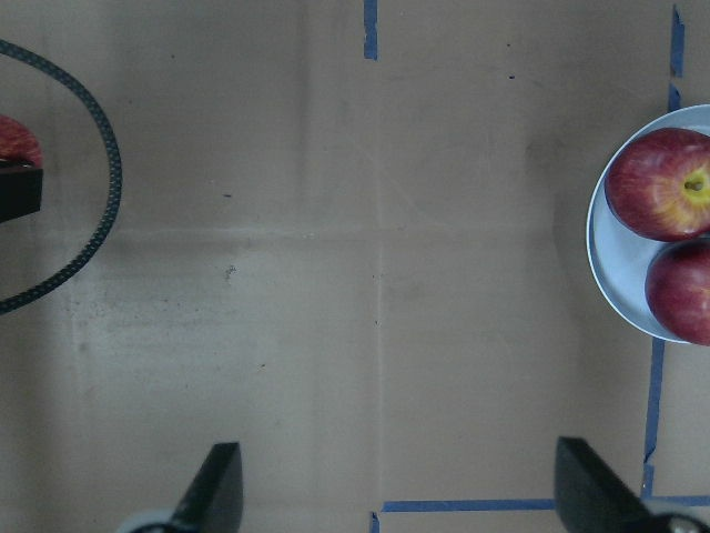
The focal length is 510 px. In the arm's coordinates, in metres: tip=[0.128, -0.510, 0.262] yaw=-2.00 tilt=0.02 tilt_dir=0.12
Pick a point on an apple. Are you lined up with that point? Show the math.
Apple: at (657, 183)
Going straight down, the gripper lands at: (376, 313)
Offset right in the picture: about 0.186 m
Offset up in the picture: about 0.096 m
Picture right, in the arm's axes = (cos(yaw), sin(yaw)) = (cos(-2.00), sin(-2.00)) = (-0.416, -0.909)
Picture up, in the arm's axes = (-sin(yaw), cos(yaw)) = (0.909, -0.416)
Move = offset right * picture right + offset up * picture up = 0.186 * (-0.416, -0.909) + 0.096 * (0.909, -0.416) = (0.010, -0.209) m
Goal = tip + move = (0.128, -0.510) + (0.010, -0.209) = (0.138, -0.719) m
Length of the move = sqrt(0.010^2 + (-0.209)^2) = 0.209 m
Lined up (within 0.02 m)? 0.209 >= 0.02, so no
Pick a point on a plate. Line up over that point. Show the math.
Plate: at (619, 254)
Going straight down, the gripper lands at: (376, 313)
Offset right in the picture: about 0.193 m
Offset up in the picture: about 0.045 m
Picture right, in the arm's axes = (cos(yaw), sin(yaw)) = (cos(-2.00), sin(-2.00)) = (-0.416, -0.909)
Picture up, in the arm's axes = (-sin(yaw), cos(yaw)) = (0.909, -0.416)
Move = offset right * picture right + offset up * picture up = 0.193 * (-0.416, -0.909) + 0.045 * (0.909, -0.416) = (-0.039, -0.194) m
Goal = tip + move = (0.128, -0.510) + (-0.039, -0.194) = (0.089, -0.704) m
Length of the move = sqrt((-0.039)^2 + (-0.194)^2) = 0.198 m
Lined up before the move (within 0.02 m)? 0.198 >= 0.02, so no
